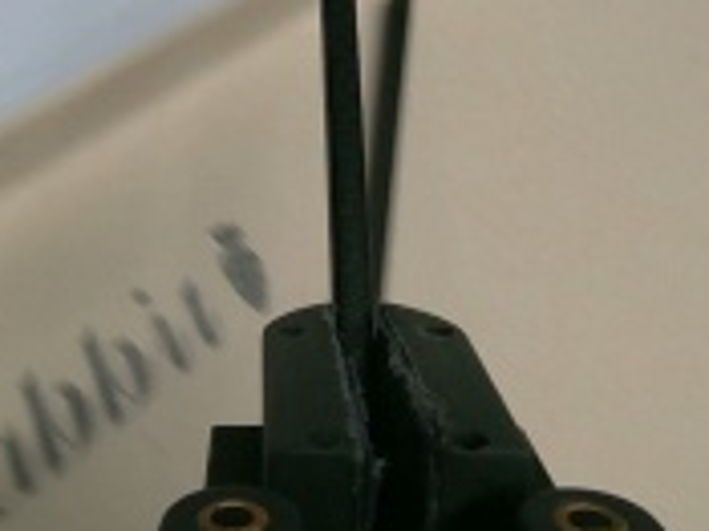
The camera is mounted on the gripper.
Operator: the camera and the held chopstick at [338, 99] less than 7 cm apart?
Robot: nope
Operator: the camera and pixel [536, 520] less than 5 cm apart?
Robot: nope
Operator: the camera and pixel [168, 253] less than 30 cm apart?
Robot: yep
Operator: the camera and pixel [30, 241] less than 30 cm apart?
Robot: yep
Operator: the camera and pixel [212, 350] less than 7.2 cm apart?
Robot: nope
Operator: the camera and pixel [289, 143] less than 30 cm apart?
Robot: yep
